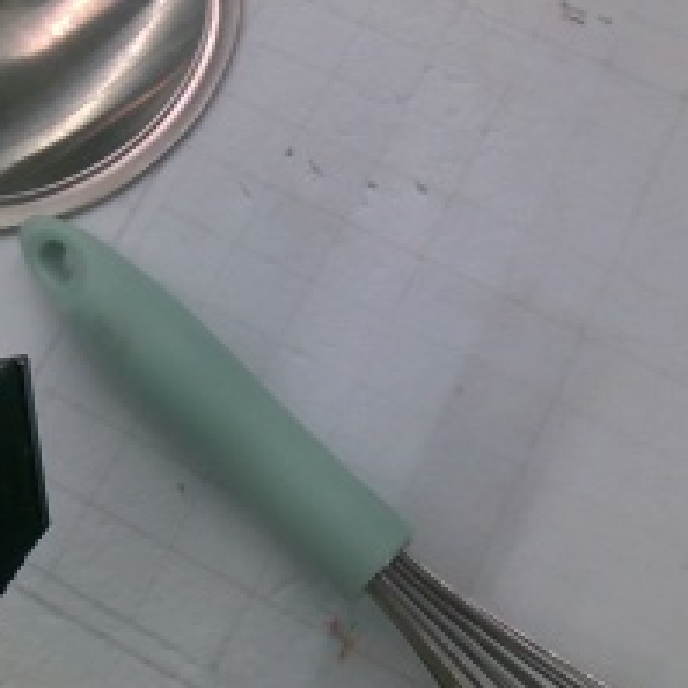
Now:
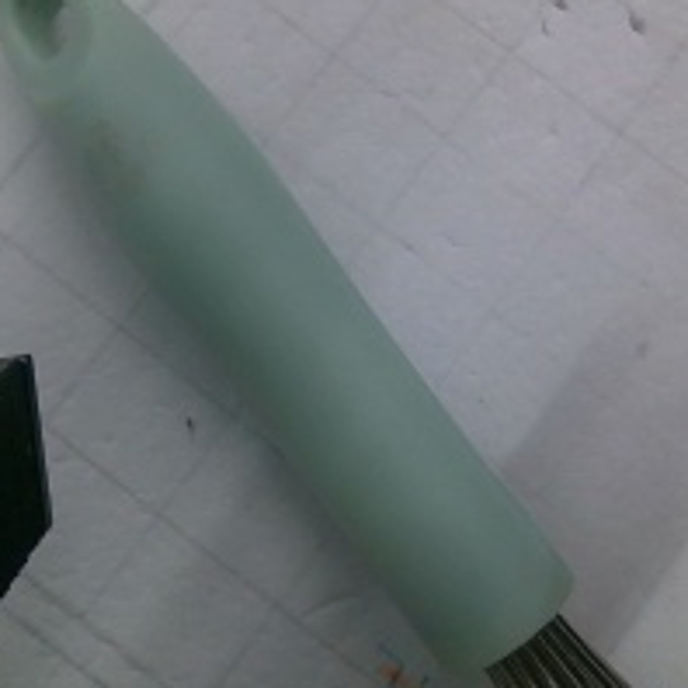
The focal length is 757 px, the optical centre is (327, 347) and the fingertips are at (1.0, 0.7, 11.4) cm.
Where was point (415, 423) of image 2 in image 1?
[307, 457]
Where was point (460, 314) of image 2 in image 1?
[339, 389]
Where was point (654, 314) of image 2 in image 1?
[463, 366]
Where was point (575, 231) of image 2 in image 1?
[403, 324]
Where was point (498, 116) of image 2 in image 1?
[343, 261]
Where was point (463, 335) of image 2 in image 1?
[343, 402]
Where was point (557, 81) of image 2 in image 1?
[377, 233]
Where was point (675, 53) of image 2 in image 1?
[448, 202]
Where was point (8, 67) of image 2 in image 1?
[40, 290]
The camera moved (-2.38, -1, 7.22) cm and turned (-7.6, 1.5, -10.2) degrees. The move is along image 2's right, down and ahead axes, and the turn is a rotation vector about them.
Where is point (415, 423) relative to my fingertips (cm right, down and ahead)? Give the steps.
Match in image 1: (307, 457)
Lens distortion: small
With the camera's turn undone = (307, 457) rotated by (7.6, -1.5, 10.2) degrees = (277, 349)
Disparity in x = 277 − 415 = -138 px
Pixels from centre = 277 − 327 = -50 px
Depth = (focal length × move right − pixels from centre × move ahead) ÷ disparity = (757 × (-2.38) − (-50) × 7.22) ÷ (-138) = (-1801.66 − (-361)) ÷ (-138) = -1440.66 ÷ (-138) = 10.4 cm
Right of the camera = (x − centre x) × depth ÷ focal length = (415 − 327) × 10.4 ÷ 757 = 1.2 cm
Down from the camera = (y − centre y) × depth ÷ focal length = (423 − 347) × 10.4 ÷ 757 = 1.0 cm
From the fingertips = (right, down, depth) − fingertips = (1.2, 1.0, 10.4) − (1.0, 0.7, 11.4) = (0.2, 0.3, -1.0) cm
Between the fingers? yes
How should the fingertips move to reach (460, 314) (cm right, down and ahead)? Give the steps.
Match in image 1: (339, 389)
Lens distortion: small
With the camera's turn undone = (339, 389) rotated by (7.6, -1.5, 10.2) degrees = (321, 289)
Disparity in x = 321 − 460 = -139 px
Pixels from centre = 321 − 327 = -6 px
Depth = (focal length × move right − pixels from centre × move ahead) ÷ disparity = (757 × (-2.38) − (-6) × 7.22) ÷ (-139) = (-1801.66 − (-43.32)) ÷ (-139) = -1758.34 ÷ (-139) = 12.6 cm
Right of the camera = (x − centre x) × depth ÷ focal length = (460 − 327) × 12.6 ÷ 757 = 2.2 cm
Down from the camera = (y − centre y) × depth ÷ focal length = (314 − 347) × 12.6 ÷ 757 = -0.5 cm
From the fingertips = (right, down, depth) − fingertips = (2.2, -0.5, 12.6) − (1.0, 0.7, 11.4) = (1.2, -1.2, 1.2) cm
Between the fingers? no
